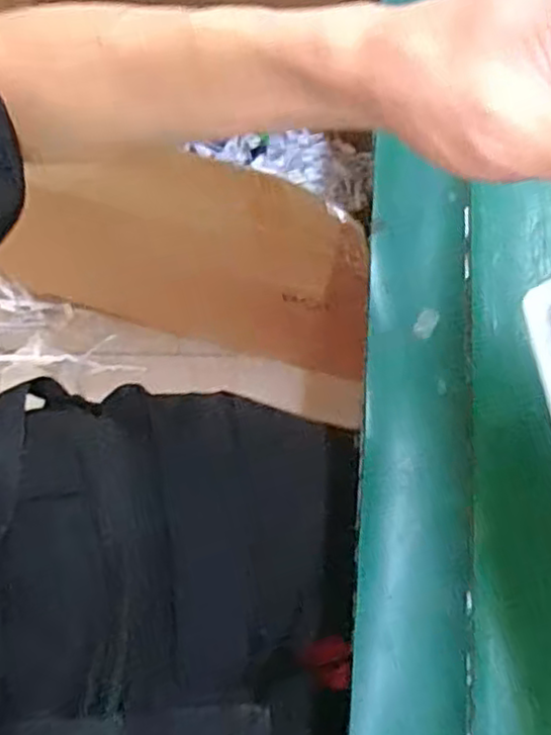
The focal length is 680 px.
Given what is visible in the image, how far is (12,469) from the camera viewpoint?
46.0 centimetres

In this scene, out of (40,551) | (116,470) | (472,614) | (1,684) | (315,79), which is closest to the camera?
(315,79)

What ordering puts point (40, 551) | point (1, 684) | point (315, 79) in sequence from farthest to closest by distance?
point (40, 551) > point (1, 684) > point (315, 79)

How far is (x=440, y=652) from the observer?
304 millimetres

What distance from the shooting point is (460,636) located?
30.4 centimetres

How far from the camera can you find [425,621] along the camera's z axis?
0.306 metres

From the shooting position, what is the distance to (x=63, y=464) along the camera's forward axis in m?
0.478

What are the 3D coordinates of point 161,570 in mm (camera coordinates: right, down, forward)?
(-67, 130, 484)

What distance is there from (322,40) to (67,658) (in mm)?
371

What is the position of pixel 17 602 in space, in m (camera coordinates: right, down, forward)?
(-0.137, 0.128, 0.430)

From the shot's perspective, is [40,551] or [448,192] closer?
[448,192]

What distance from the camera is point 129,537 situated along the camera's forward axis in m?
0.480

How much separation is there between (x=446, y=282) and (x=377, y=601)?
157mm

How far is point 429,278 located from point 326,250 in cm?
30.2

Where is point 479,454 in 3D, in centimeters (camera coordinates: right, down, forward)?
(10.0, 4.0, 31.6)

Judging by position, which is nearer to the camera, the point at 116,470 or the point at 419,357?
the point at 419,357

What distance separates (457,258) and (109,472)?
0.909ft

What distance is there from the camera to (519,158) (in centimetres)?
15.4

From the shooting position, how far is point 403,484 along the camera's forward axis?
1.048ft

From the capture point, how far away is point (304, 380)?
3.576 ft

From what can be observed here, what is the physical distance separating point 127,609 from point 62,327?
0.822 meters

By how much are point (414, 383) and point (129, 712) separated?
0.864ft

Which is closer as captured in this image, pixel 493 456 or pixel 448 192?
pixel 493 456
